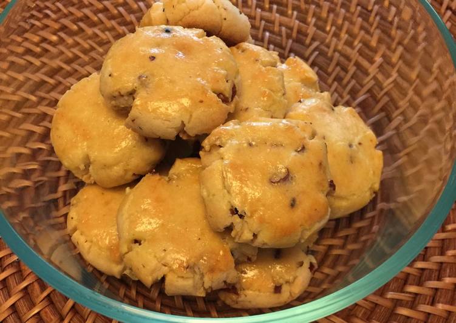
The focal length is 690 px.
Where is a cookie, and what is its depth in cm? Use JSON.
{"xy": [170, 81], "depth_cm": 29.5}
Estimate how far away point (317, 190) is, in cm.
28.7
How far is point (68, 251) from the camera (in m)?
0.316
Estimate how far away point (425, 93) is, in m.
0.345
